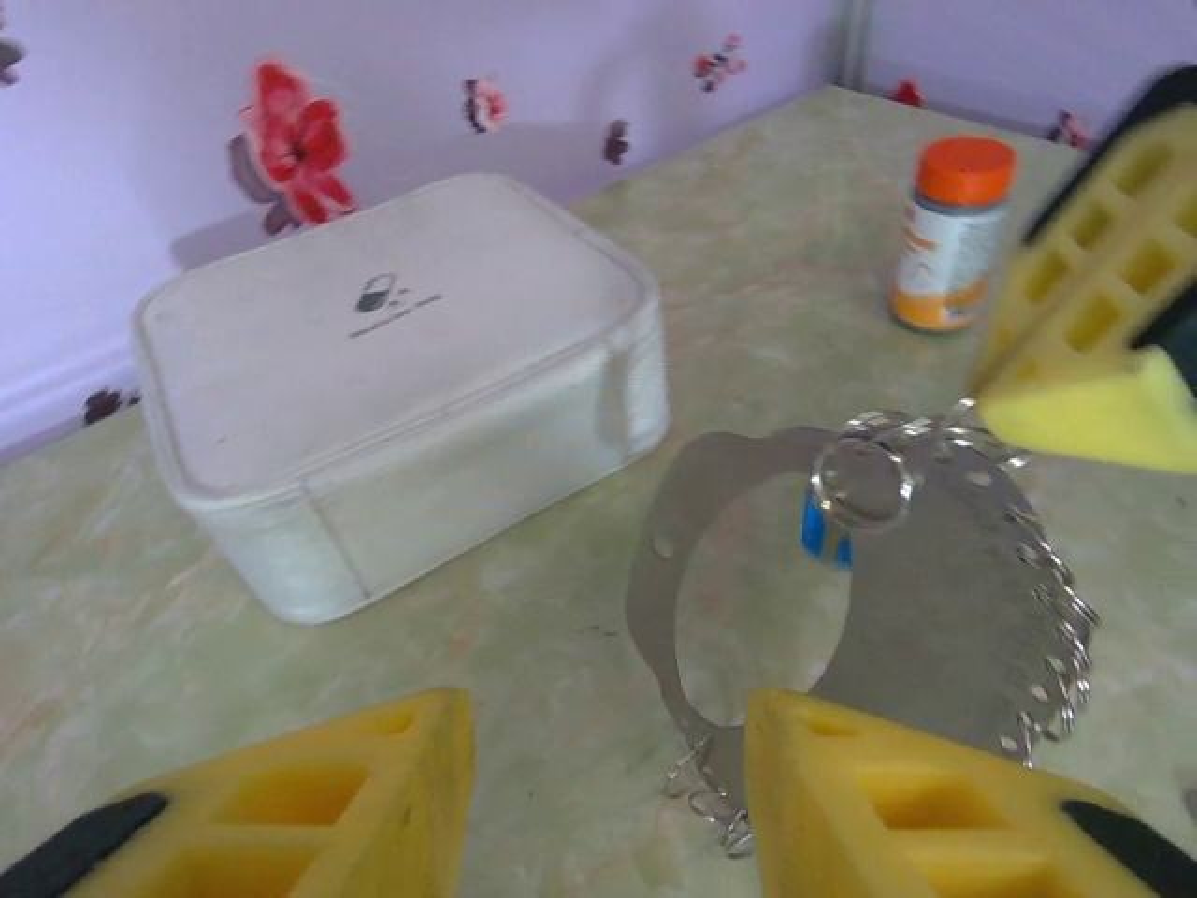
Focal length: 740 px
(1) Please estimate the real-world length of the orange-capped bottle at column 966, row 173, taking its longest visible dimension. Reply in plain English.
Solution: Measured end to end, the orange-capped bottle at column 966, row 173 is approximately 114 mm.
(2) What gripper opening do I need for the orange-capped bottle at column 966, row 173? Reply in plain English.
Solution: Measured across, the orange-capped bottle at column 966, row 173 comes to 54 mm.
